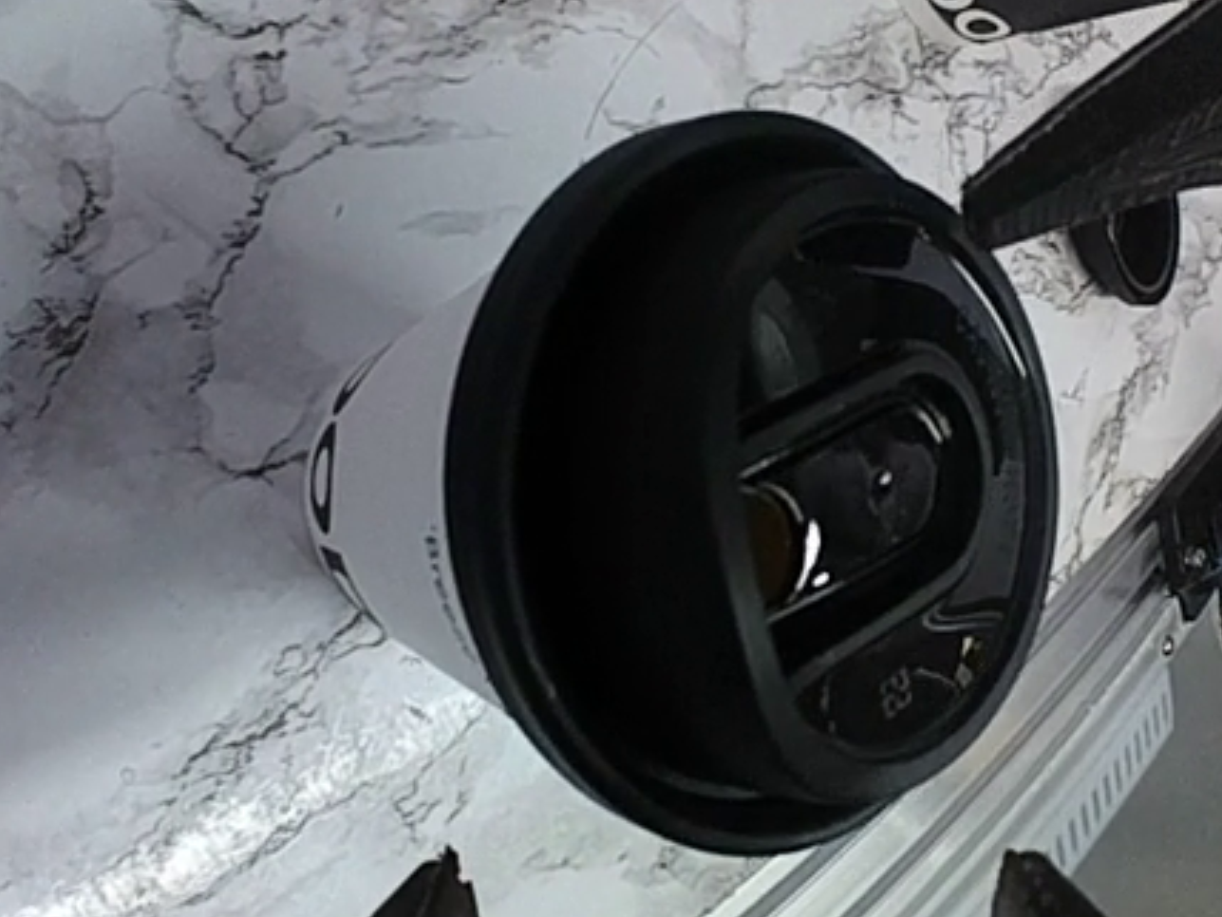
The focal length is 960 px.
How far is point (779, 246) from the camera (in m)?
0.090
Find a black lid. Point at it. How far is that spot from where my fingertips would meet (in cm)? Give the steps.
Where the fingertips would meet: pixel (733, 909), depth ≈ 9.3 cm
Black lid: pixel (679, 576), depth ≈ 8.1 cm
Ahead = object depth - fingertip depth = 8.1 - 9.3 = -1.2 cm
Right of the fingertips ≈ -0.5 cm
Down from the fingertips ≈ -3.9 cm
Straight-line distance = √(ahead² + right² + down²) = √((-1.2)² + (-0.5)² + (-3.9)²) = 4.1 cm
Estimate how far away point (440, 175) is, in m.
0.202
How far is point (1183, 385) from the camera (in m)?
0.452
